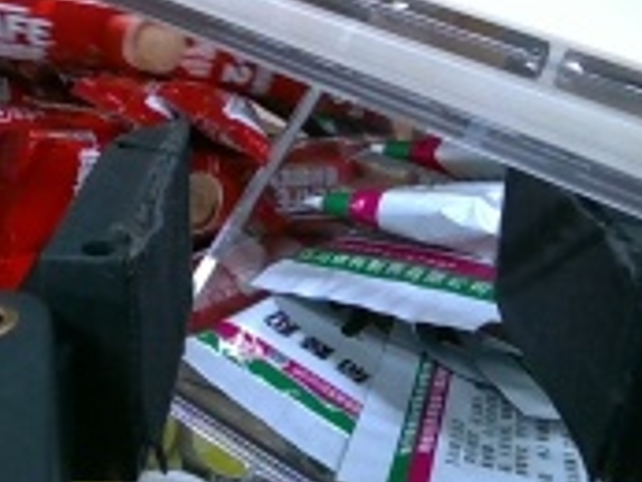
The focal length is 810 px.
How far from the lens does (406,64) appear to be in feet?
0.541

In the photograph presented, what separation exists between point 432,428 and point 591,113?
6.5 centimetres

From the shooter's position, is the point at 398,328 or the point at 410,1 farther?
the point at 398,328

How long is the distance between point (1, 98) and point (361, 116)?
3.58 inches

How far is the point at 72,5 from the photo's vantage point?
7.34 inches

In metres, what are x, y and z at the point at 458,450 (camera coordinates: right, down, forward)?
(0.024, 0.036, 0.147)

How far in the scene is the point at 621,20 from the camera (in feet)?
0.506

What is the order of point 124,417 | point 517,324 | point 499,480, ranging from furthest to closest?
point 499,480 → point 517,324 → point 124,417

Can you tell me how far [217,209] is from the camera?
0.619 feet

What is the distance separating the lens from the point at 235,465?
0.938ft

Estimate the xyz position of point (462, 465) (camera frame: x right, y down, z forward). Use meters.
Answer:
(0.024, 0.038, 0.144)

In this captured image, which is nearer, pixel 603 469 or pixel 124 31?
pixel 603 469

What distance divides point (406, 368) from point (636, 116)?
6.7 centimetres

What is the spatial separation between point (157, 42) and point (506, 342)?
0.104 metres

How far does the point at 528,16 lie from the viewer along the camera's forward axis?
154 mm

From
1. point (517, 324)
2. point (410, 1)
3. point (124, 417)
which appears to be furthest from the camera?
point (410, 1)

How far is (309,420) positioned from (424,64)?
0.073m

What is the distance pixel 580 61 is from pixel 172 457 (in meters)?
0.205

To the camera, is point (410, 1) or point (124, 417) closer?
point (124, 417)

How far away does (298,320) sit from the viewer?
17.6 cm

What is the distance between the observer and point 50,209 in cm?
16.6

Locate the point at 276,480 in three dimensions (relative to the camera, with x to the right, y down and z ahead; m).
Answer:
(-0.008, 0.042, 0.147)

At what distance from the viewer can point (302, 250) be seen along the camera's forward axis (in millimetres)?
186
